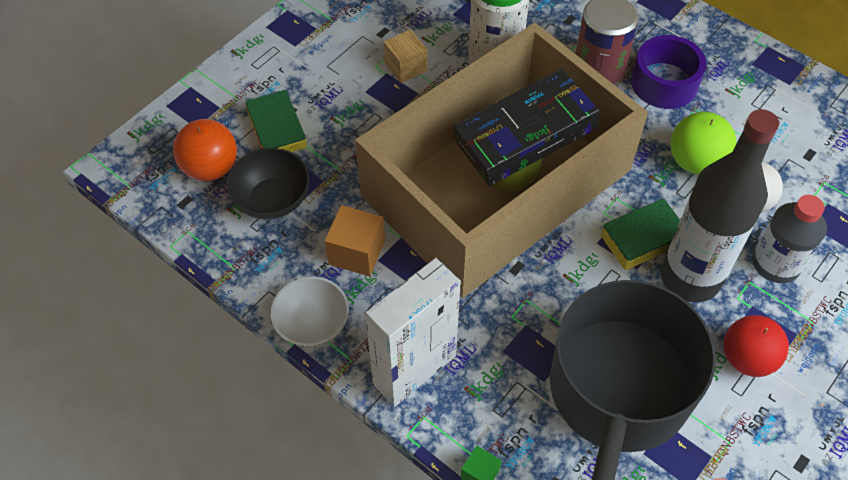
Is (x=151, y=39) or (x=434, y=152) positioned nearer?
(x=434, y=152)

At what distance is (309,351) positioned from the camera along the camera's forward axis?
3.734 feet

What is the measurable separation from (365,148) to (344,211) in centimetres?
8.5

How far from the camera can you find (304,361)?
1.13 m

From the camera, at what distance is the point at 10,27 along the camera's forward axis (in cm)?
245.7

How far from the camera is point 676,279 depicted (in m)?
1.15

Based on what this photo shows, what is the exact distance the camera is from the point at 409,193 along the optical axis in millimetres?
1116

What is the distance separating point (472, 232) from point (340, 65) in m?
0.42

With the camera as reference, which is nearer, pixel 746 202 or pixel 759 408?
pixel 746 202

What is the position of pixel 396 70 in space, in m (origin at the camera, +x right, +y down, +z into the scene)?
(-0.039, -0.239, 1.352)

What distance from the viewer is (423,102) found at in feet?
3.89

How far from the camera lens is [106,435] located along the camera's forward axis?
187.3 cm

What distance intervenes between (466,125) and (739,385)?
0.45 m

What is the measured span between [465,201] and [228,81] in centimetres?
39.2

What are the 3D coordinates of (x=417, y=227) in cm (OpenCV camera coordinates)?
(-0.8, -1.5, 115.8)

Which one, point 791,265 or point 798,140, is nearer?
point 791,265

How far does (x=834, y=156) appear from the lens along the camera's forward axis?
1.29 m
